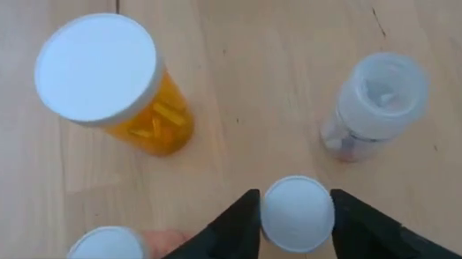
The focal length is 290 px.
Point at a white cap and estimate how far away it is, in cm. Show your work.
Location: (98, 67)
Edge pixels: (39, 94), (155, 46)
Apparent size = √((155 - 39)² + (94 - 46)²) = 126 px
True size ≈ 4.5 cm
Depth = focal length · true size / apparent size = 290 · 4.5 / 126 = 10.4 cm
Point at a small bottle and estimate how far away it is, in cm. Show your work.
Location: (382, 93)
Edge pixels: (349, 78), (396, 136)
Apparent size = √((396 - 349)² + (136 - 78)²) = 75 px
True size ≈ 2.9 cm
Depth = focal length · true size / apparent size = 290 · 2.9 / 75 = 11.2 cm
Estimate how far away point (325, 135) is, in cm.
16.2
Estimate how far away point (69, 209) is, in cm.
15.8
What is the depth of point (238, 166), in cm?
16.4
